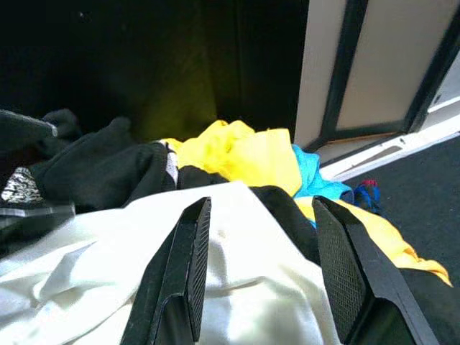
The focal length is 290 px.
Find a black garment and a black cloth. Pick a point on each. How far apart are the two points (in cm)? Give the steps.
Black garment: at (277, 200), depth: about 17.6 cm
Black cloth: at (103, 172), depth: about 16.7 cm
Offset across the image: about 10.3 cm
Depth offset = 17.6 - 16.7 = 0.9 cm
Distance = sqrt(offset across the image^2 + depth offset^2) = sqrt(10.3^2 + 0.9^2) = 10.3 cm
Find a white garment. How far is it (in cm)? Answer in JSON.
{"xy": [69, 287], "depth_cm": 12.6}
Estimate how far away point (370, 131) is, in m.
0.996
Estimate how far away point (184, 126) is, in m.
0.332
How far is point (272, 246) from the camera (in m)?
0.124
